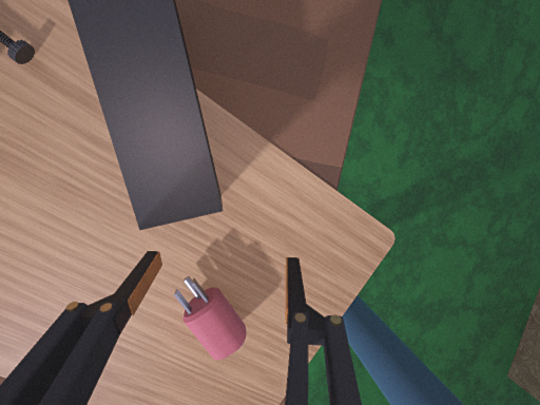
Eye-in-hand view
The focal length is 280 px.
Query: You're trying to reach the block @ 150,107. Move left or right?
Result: left
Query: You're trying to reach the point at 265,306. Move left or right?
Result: right
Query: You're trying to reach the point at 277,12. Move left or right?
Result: right
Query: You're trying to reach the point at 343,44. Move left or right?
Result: right
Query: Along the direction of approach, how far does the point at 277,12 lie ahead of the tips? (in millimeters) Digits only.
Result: 86
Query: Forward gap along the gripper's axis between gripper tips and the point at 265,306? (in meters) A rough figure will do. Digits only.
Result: 0.02
